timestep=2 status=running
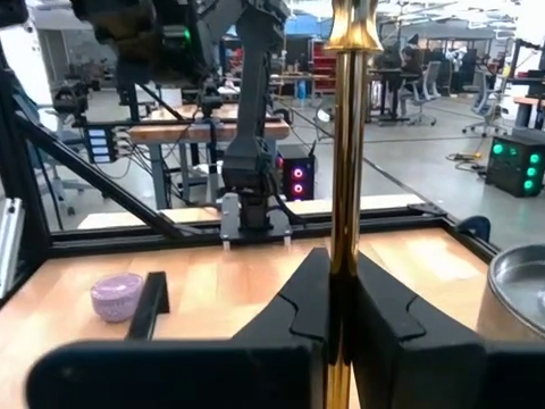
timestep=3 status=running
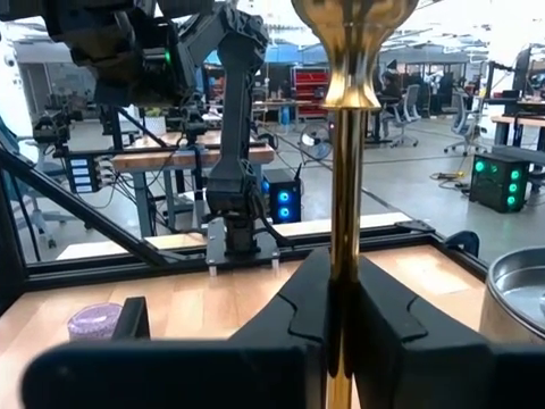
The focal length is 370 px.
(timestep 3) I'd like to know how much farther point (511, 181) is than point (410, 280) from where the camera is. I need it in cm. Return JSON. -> {"answer_cm": 259.6}
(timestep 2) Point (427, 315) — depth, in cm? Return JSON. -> {"answer_cm": 6.5}
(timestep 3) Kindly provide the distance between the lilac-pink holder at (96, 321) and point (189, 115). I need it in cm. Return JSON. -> {"answer_cm": 161.7}
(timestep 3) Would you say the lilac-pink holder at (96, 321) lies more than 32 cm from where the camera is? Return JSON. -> {"answer": true}
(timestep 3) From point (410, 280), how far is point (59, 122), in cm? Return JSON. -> {"answer_cm": 173.4}
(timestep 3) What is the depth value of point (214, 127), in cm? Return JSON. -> {"answer_cm": 211.6}
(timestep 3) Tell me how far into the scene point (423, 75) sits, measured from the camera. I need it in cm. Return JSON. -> {"answer_cm": 503.4}
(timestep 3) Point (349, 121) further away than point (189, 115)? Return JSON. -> {"answer": false}
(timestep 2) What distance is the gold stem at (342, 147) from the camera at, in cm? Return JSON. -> {"answer_cm": 8.3}
